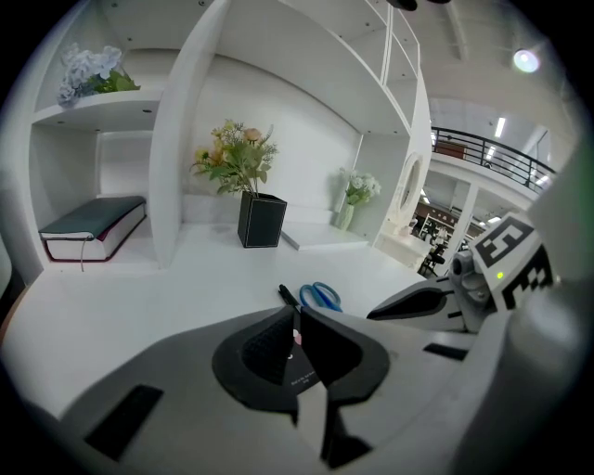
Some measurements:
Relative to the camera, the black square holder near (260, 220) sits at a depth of 30 cm.
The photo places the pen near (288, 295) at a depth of 20 cm.
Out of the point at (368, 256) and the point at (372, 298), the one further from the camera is the point at (368, 256).
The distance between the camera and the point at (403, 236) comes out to 119 cm.
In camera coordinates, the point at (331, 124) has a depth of 48 cm.
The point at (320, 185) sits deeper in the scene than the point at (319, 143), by 9 cm.
